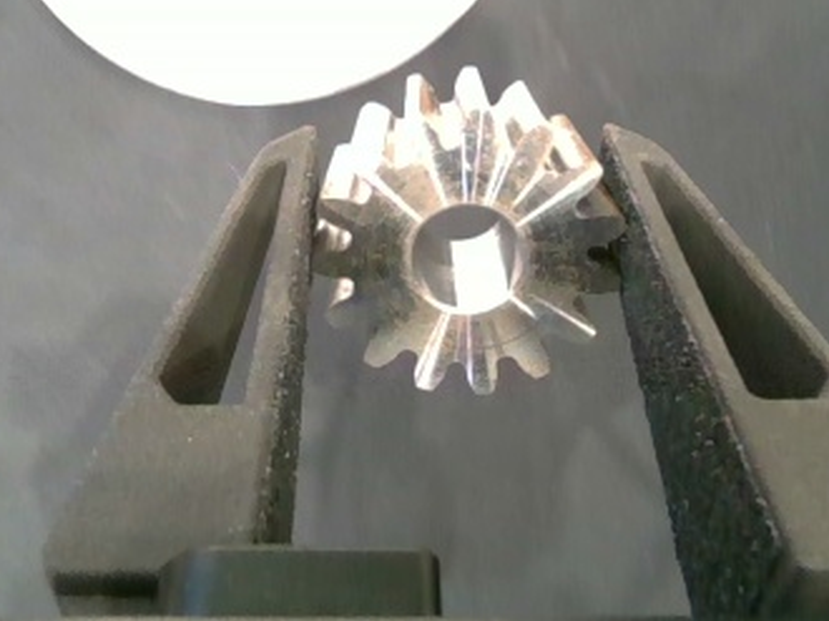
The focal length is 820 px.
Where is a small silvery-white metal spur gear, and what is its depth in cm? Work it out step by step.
Pixel: (465, 207)
Edges: (456, 363), (482, 85)
Span in the image = √((482 − 456)² + (363 − 85)²) = 279 px
True span ≈ 3.9 cm
Depth = focal length × true span ÷ span in the image = 820 × 3.9 ÷ 279 = 11.5 cm
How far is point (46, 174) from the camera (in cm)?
21.4
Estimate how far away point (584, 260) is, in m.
0.108
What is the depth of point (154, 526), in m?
0.065
